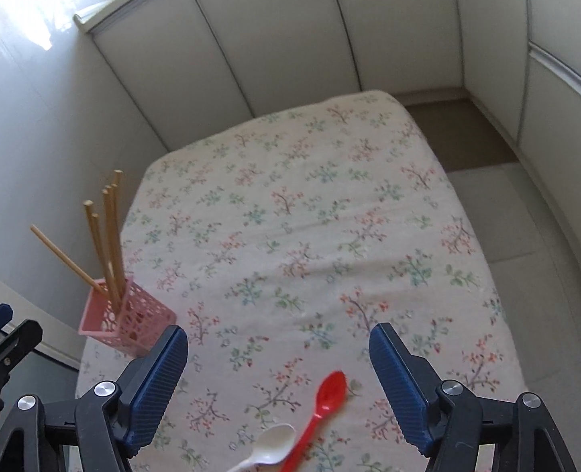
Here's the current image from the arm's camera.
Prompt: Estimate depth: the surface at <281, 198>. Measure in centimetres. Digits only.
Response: 44.0

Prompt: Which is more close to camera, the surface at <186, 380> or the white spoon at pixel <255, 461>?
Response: white spoon at pixel <255, 461>

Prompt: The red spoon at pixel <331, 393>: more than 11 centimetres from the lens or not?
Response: Yes.

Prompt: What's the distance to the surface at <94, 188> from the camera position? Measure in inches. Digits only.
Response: 28.2

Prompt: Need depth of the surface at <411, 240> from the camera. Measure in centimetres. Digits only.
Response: 32.5

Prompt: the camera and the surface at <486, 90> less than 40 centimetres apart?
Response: No.

